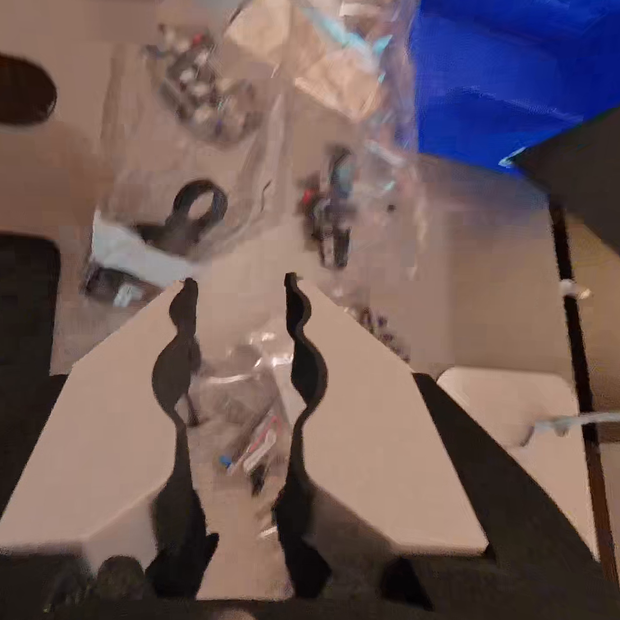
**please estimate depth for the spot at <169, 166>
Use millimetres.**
187

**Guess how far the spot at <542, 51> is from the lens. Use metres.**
0.62

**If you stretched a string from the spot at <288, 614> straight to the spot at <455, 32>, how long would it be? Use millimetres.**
639

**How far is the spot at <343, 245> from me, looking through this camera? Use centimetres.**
41

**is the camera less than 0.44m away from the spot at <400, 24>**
Yep.

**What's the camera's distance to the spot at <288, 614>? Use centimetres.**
5

